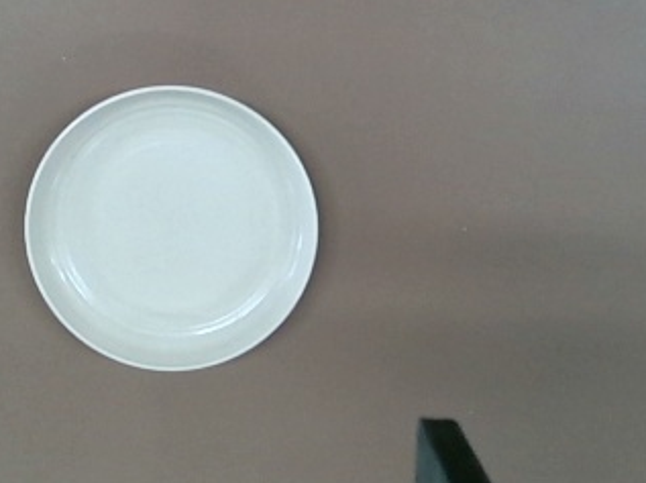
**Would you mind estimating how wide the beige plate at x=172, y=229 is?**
Approximately 200 mm

